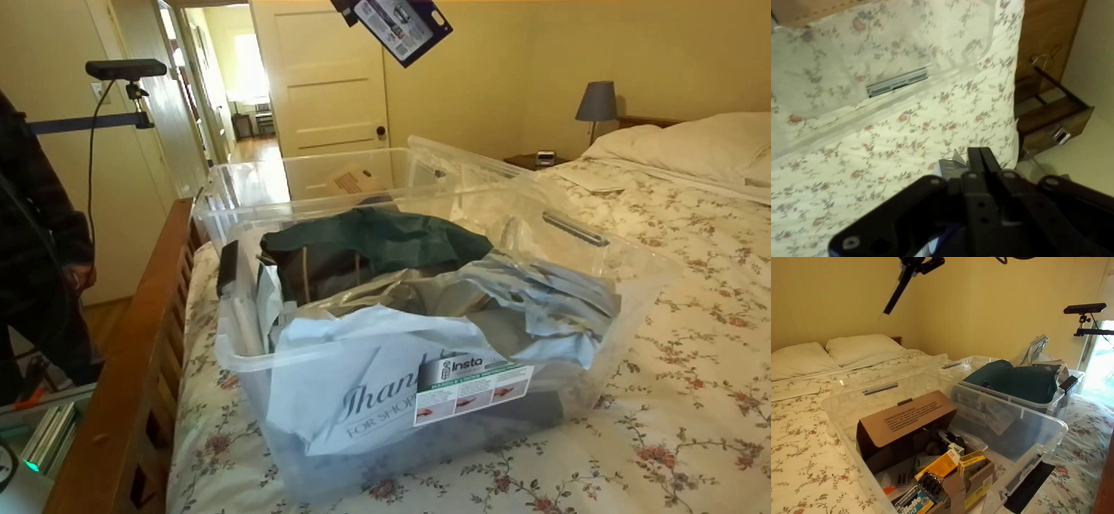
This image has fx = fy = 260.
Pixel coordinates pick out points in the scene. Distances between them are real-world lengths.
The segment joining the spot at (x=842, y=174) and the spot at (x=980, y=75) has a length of 56.5cm.
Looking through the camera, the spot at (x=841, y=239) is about 8.4cm away.
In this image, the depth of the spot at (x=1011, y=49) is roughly 84.3cm.
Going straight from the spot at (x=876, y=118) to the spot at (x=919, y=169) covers 33.1cm.
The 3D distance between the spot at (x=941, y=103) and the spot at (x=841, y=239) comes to 79.2cm.
